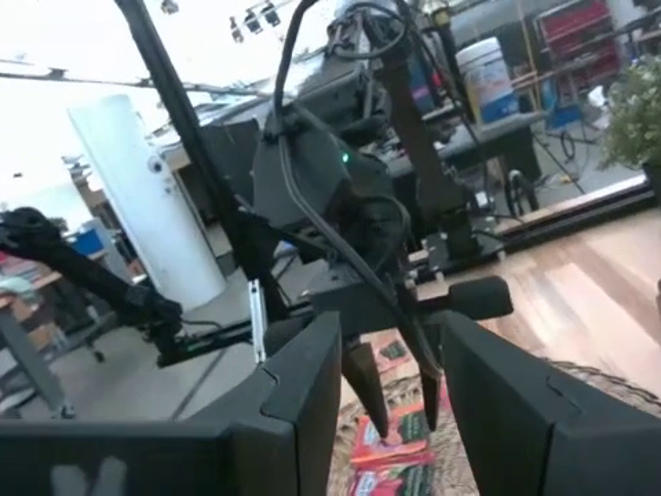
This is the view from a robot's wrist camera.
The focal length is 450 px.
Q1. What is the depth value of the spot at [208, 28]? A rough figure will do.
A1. Looks like 4.7 metres.

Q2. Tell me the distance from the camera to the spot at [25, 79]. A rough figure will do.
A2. Maybe 3.9 metres.

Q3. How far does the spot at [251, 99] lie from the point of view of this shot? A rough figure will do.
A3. Close to 5.0 metres.

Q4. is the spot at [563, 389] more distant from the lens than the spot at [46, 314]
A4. no

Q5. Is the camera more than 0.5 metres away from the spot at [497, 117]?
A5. yes

